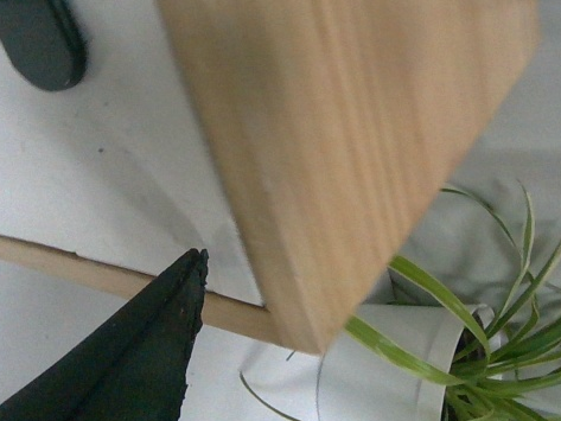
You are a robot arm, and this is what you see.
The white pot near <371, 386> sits 34.8 centimeters from the gripper's fingertips.
